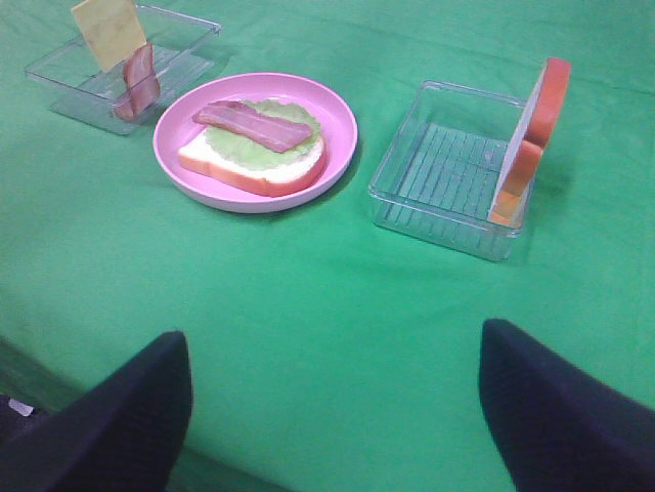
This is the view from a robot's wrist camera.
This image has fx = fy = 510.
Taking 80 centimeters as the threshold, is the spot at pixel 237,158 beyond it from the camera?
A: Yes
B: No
B: No
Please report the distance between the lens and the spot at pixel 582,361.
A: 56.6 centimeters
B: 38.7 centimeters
B: 38.7 centimeters
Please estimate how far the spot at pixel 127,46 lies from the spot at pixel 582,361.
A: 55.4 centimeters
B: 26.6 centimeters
A: 55.4 centimeters
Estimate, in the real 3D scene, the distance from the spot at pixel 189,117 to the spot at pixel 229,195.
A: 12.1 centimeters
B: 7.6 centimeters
A: 12.1 centimeters
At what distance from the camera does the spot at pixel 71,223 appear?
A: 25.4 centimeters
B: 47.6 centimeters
B: 47.6 centimeters
